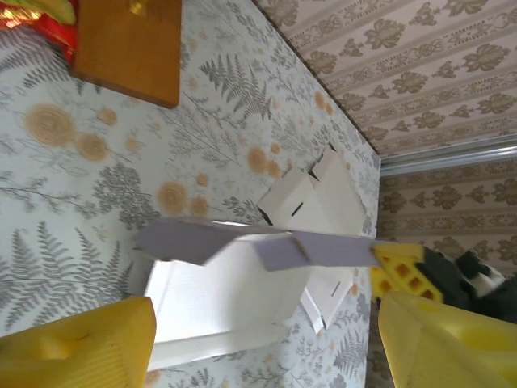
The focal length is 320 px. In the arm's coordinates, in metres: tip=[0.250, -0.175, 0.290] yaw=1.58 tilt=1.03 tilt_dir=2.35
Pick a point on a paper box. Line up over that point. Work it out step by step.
Paper box: at (234, 280)
Spot straight below the gripper: (20, 275)
Error right in the picture ≈ 0.207 m
Error up in the picture ≈ -0.016 m
Picture right, in the arm's axes = (cos(yaw), sin(yaw)) = (cos(1.58), sin(1.58)) = (-0.009, 1.000)
Picture up, in the arm's axes = (-sin(yaw), cos(yaw)) = (-1.000, -0.009)
Move = error right × picture right + error up × picture up = 0.207 × (-0.009, 1.000) + (-0.016) × (-1.000, -0.009) = (0.014, 0.207) m
Target = tip + move = (0.250, -0.175) + (0.014, 0.207) = (0.264, 0.032) m
Length of the move = √(0.014² + 0.207²) = 0.207 m
Already lined up (within 0.02 m)? 0.207 ≥ 0.02, so no
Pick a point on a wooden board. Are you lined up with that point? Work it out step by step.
Wooden board: at (128, 52)
Spot straight below the gripper: (20, 275)
Error right in the picture ≈ 0.067 m
Error up in the picture ≈ 0.238 m
Picture right, in the arm's axes = (cos(yaw), sin(yaw)) = (cos(1.58), sin(1.58)) = (-0.009, 1.000)
Picture up, in the arm's axes = (-sin(yaw), cos(yaw)) = (-1.000, -0.009)
Move = error right × picture right + error up × picture up = 0.067 × (-0.009, 1.000) + 0.238 × (-1.000, -0.009) = (-0.239, 0.065) m
Target = tip + move = (0.250, -0.175) + (-0.239, 0.065) = (0.011, -0.110) m
Length of the move = √((-0.239)² + 0.065²) = 0.248 m
Lined up (within 0.02 m)? 0.248 ≥ 0.02, so no
